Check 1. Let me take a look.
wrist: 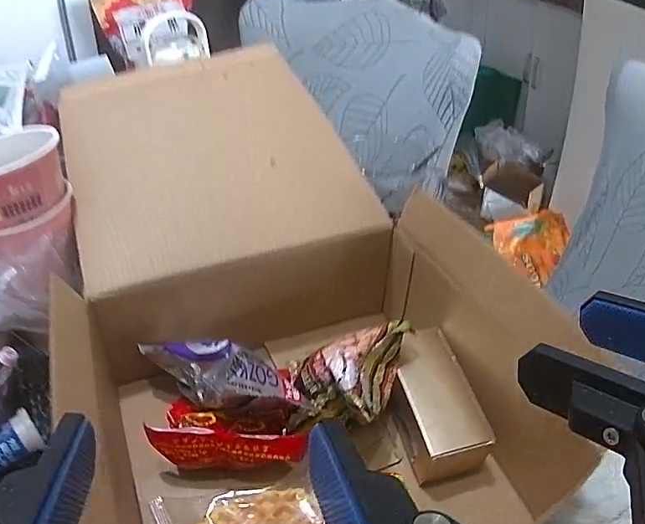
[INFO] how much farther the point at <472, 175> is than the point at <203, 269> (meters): 1.590
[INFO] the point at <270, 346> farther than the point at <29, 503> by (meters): 0.319
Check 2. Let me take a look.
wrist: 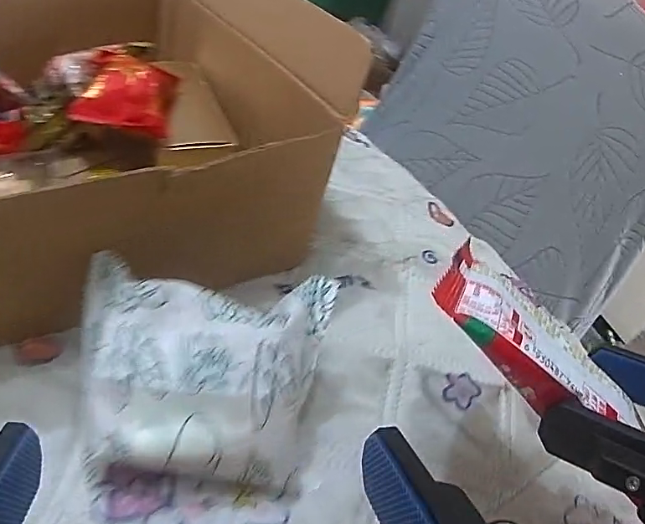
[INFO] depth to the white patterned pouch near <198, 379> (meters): 0.165
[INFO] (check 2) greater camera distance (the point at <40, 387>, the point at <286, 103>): point at <286, 103>
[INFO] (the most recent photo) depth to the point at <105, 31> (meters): 0.333
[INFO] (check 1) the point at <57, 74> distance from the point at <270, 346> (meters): 0.344
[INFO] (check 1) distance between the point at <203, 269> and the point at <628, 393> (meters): 0.277
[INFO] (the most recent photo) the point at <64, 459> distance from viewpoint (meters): 0.165
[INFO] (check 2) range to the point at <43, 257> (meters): 0.164
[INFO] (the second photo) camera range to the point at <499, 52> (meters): 0.589
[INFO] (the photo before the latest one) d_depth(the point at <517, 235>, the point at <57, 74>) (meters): 0.995
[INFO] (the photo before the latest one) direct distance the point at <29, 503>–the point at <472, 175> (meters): 1.999
